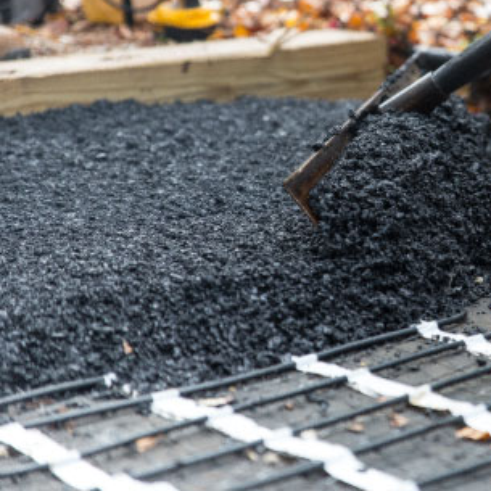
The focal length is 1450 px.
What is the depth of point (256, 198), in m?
2.47
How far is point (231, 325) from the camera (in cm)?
207.5
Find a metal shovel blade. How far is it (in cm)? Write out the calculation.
Location: (348, 129)
Edge pixels: (292, 197), (430, 50)
Apparent span = sqrt((430 - 292)^2 + (197 - 50)^2) = 202 px
True span ≈ 32.6 cm
Depth = focal length * true span / apparent span = 1450 * 32.6 / 202 = 234.0 cm
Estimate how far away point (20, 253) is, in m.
2.20
